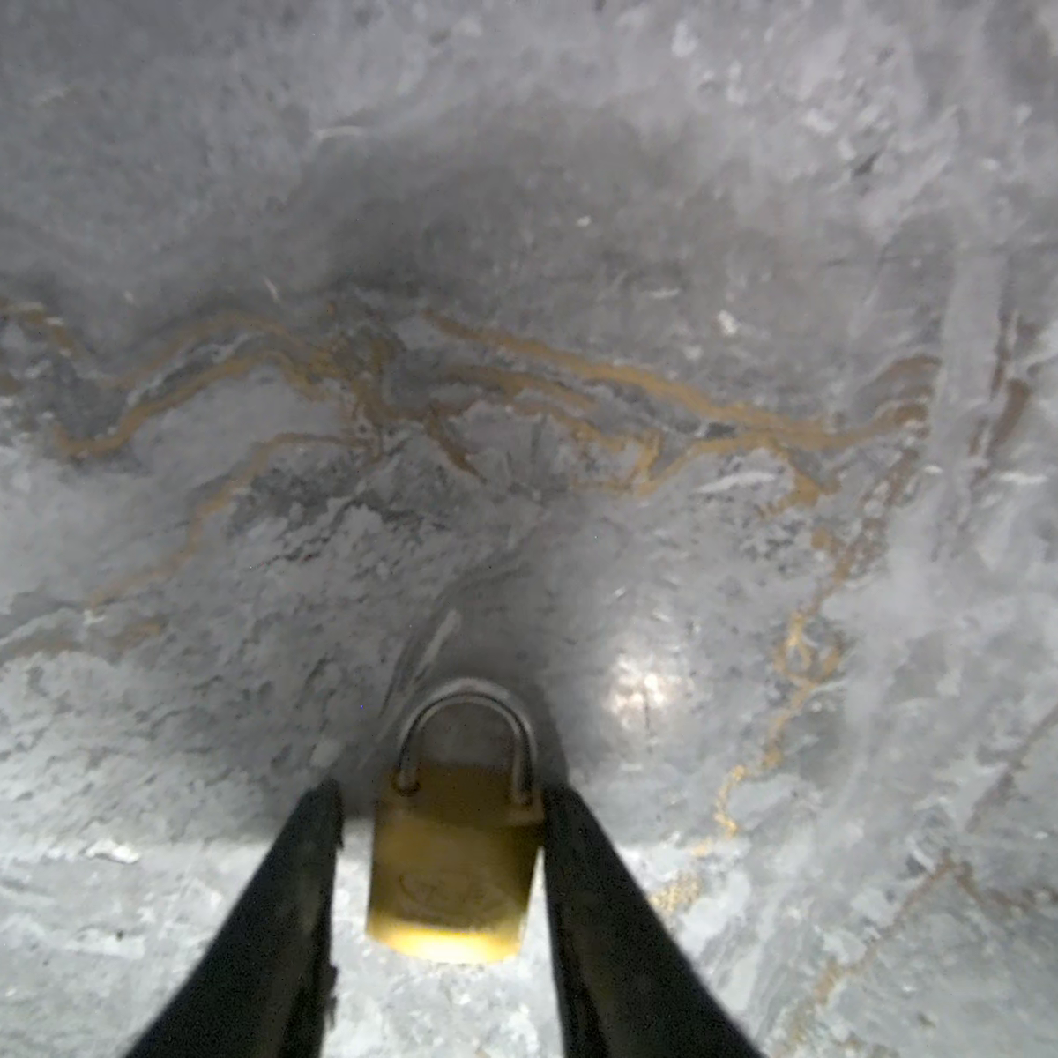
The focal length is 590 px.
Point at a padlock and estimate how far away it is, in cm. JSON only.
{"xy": [461, 817], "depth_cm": 8.7}
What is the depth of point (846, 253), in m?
0.074
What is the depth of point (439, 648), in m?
0.088
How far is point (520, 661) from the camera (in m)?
0.089
